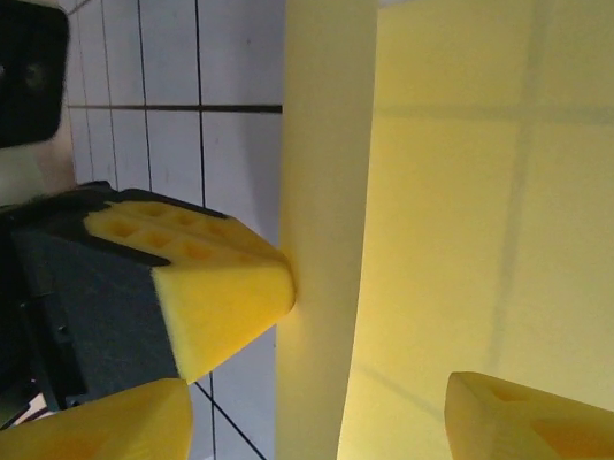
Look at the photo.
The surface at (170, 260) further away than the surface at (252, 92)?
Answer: No.
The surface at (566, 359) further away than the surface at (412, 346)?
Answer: No.
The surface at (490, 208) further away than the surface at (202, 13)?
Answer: No.
